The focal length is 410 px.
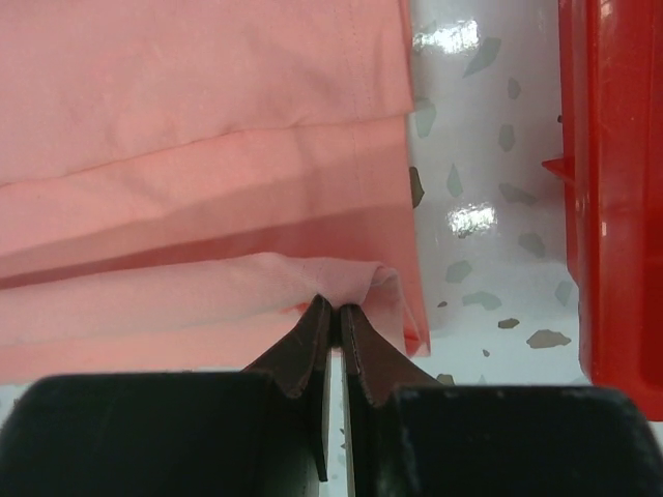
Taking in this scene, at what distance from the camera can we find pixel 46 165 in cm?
21.1

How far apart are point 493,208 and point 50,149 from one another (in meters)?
0.224

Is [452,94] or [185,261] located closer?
[452,94]

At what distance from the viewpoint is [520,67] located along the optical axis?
164 mm

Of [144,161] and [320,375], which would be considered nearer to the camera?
[320,375]

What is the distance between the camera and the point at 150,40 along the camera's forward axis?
181mm

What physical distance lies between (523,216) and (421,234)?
0.047 meters

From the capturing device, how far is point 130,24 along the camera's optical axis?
17.9 cm

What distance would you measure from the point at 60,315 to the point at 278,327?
134 millimetres

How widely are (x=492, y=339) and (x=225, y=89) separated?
18.2 cm

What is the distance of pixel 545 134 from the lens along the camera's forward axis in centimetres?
17.3

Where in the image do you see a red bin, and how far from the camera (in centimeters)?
(611, 207), 10.8 centimeters

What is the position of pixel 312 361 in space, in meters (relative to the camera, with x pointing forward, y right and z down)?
(0.085, -0.006, 0.022)

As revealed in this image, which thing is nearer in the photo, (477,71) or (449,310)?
(477,71)

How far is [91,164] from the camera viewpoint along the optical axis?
20.9 centimetres

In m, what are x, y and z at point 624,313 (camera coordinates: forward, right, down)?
(0.119, 0.084, 0.017)

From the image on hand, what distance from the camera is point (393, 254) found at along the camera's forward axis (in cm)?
20.5

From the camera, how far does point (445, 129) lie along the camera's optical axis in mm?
178
